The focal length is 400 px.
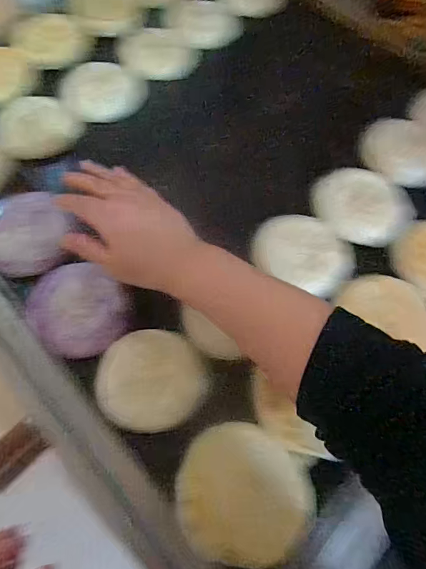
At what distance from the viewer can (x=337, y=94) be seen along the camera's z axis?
0.570m

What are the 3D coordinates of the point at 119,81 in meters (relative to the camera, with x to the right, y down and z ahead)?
(-0.142, -0.304, 0.576)

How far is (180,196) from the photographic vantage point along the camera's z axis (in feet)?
1.844

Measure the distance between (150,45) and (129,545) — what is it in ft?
2.135

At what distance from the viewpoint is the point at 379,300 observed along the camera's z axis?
45.1 centimetres

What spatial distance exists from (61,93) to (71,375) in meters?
0.410

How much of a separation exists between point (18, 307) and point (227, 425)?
0.809 ft

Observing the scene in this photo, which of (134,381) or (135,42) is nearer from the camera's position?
(134,381)

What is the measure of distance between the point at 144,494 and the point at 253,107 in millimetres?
521

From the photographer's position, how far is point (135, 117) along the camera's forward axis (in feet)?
1.890

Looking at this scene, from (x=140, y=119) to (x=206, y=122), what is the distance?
9.9 cm

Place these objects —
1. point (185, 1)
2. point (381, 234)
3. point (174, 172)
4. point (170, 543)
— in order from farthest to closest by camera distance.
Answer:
1. point (185, 1)
2. point (174, 172)
3. point (381, 234)
4. point (170, 543)

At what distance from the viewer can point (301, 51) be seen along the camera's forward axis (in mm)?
597

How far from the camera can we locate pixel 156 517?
35.8 cm

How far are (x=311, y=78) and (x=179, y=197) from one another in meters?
0.262

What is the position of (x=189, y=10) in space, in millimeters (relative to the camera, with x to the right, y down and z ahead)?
(-39, -448, 631)

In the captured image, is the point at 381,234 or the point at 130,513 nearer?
the point at 130,513

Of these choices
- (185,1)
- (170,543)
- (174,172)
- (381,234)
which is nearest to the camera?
(170,543)

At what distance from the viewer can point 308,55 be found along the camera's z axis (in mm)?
592

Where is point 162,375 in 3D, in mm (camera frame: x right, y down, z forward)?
(-50, 87, 391)

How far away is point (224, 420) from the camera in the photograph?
0.393 m

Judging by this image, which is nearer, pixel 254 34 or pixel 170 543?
pixel 170 543

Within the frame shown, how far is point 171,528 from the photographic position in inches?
14.02
